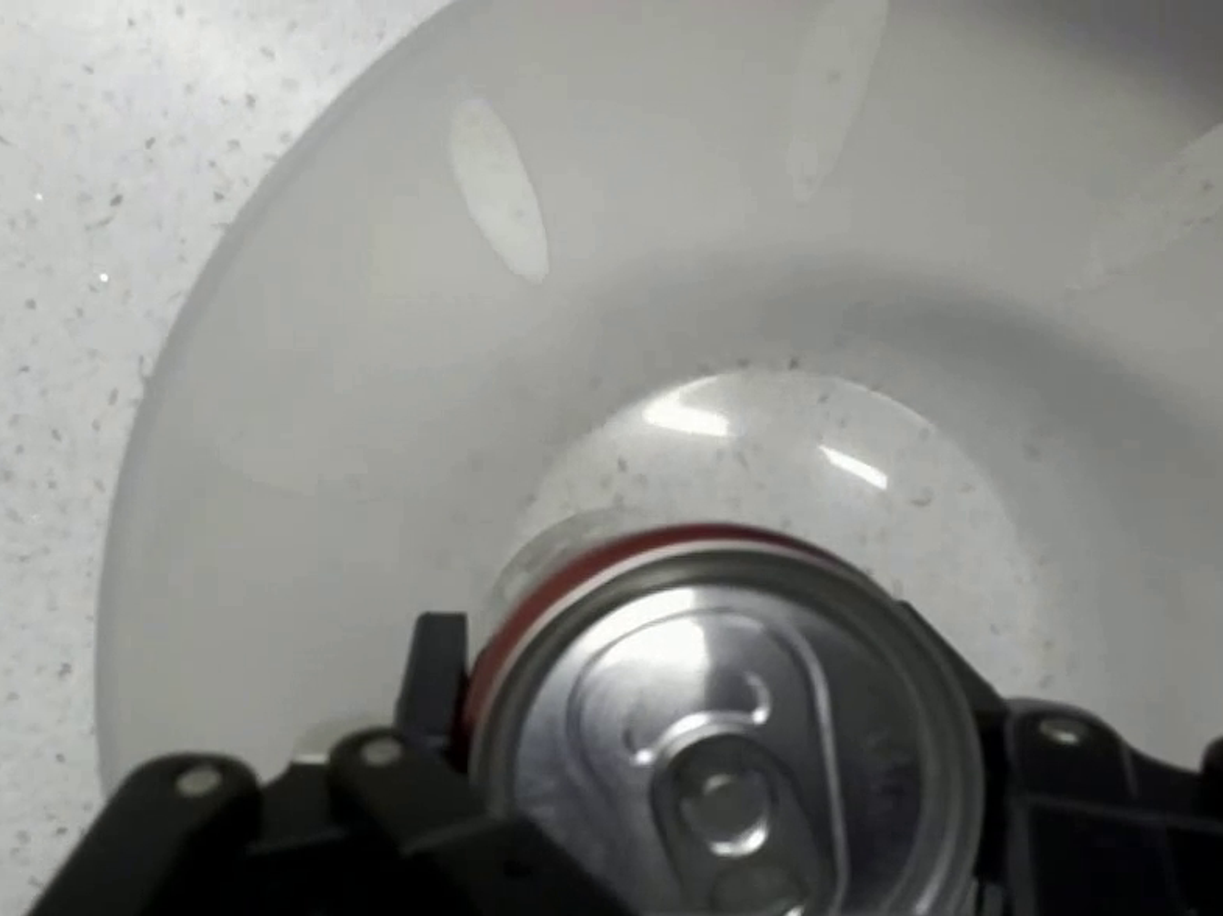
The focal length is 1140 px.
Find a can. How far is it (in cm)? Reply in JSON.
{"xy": [723, 726], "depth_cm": 14.0}
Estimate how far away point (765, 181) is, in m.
0.222
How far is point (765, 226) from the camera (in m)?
0.223
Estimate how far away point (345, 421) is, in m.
0.231
